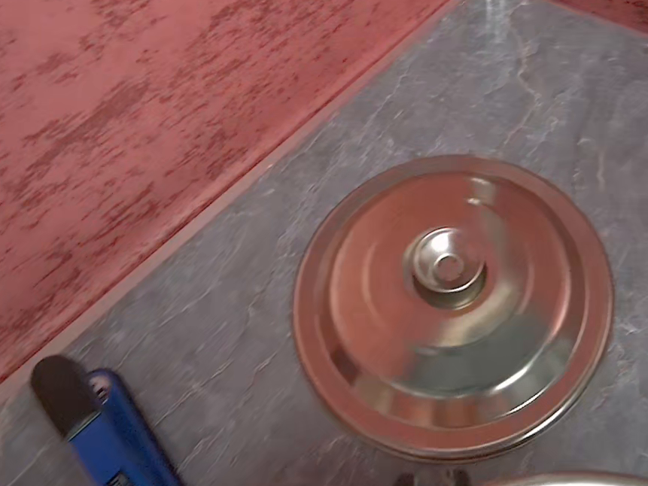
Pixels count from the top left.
<question>closer to camera: the point at (376,276) or the point at (16,304)? Format: JSON</question>
<answer>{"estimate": "point at (376,276)"}</answer>
<question>For this image, determine the depth of the point at (495,250). Report lengths in inches. Format: JSON</question>
<answer>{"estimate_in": 15.9}</answer>
<question>Estimate the camera's range to the point at (142,55). Report lengths in inches. Format: JSON</question>
<answer>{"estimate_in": 17.8}</answer>
